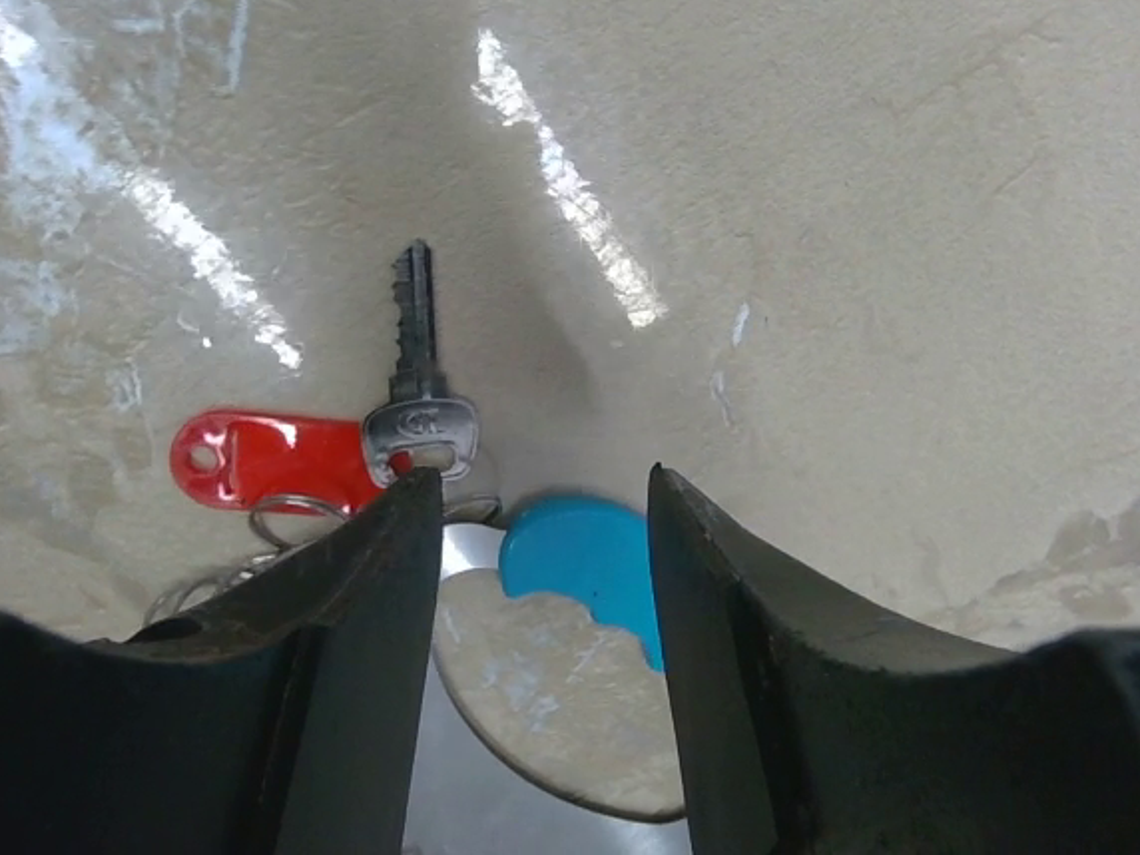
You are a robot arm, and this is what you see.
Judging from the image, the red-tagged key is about 3.9 cm long.
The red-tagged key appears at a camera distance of 16.4 cm.
